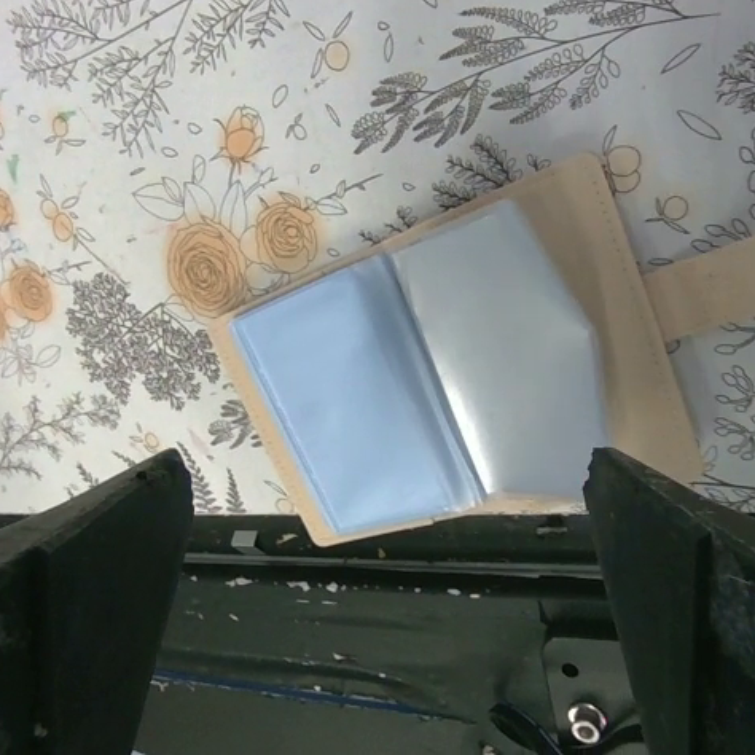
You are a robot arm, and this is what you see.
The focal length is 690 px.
<question>In a straight line, how far is the tan card holder at (x=754, y=277) from the fingertips (cm)? Tell me briefly.</question>
<answer>The tan card holder at (x=754, y=277) sits 12.4cm from the gripper's fingertips.</answer>
